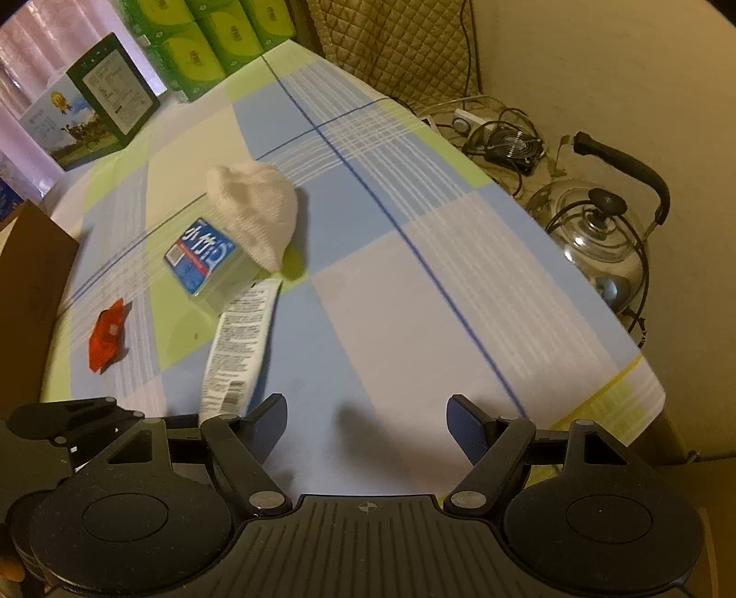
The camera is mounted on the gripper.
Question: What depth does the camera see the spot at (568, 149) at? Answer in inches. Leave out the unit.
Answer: 24.0

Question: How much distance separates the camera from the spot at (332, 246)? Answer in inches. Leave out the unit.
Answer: 10.2

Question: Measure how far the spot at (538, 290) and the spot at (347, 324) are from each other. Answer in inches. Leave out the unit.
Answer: 5.2

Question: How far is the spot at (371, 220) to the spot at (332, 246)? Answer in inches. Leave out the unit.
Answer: 1.4

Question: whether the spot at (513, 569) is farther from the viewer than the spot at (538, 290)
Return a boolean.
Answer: false

